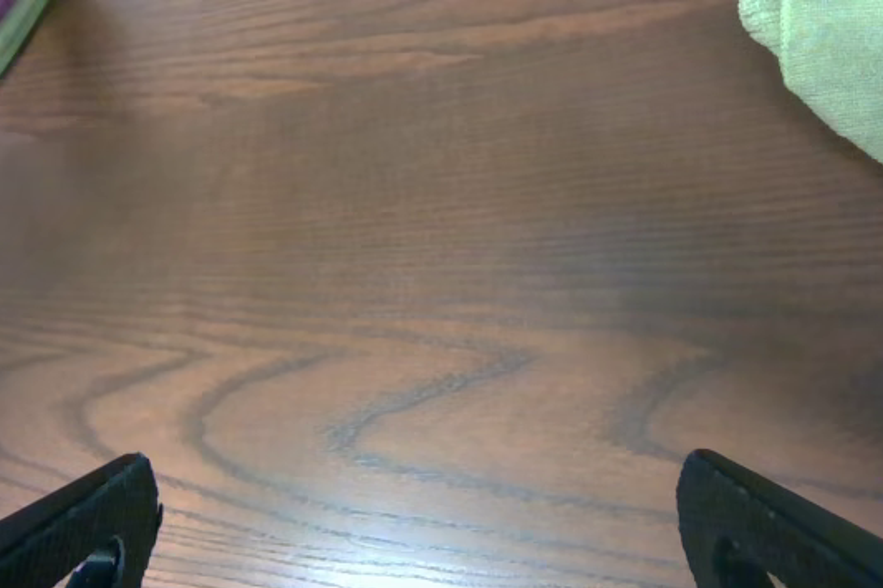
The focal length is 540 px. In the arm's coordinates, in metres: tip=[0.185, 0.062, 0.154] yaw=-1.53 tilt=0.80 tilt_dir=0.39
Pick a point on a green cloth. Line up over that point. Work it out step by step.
Green cloth: at (862, 83)
Spot straight below the gripper: (531, 481)
Error right in the image ~ 0.151 m
Error up in the image ~ 0.162 m
Image right, in the arm's axes = (cos(yaw), sin(yaw)) = (cos(-1.53), sin(-1.53)) = (0.041, -0.999)
Image up, in the arm's axes = (-sin(yaw), cos(yaw)) = (0.999, 0.041)
Move = error right * image right + error up * image up = 0.151 * (0.041, -0.999) + 0.162 * (0.999, 0.041) = (0.168, -0.144) m
New position = tip + move = (0.185, 0.062) + (0.168, -0.144) = (0.353, -0.082) m
Distance to move = sqrt(0.168**2 + (-0.144)**2) = 0.221 m
Already lined up (within 0.02 m)? 0.221 >= 0.02, so no
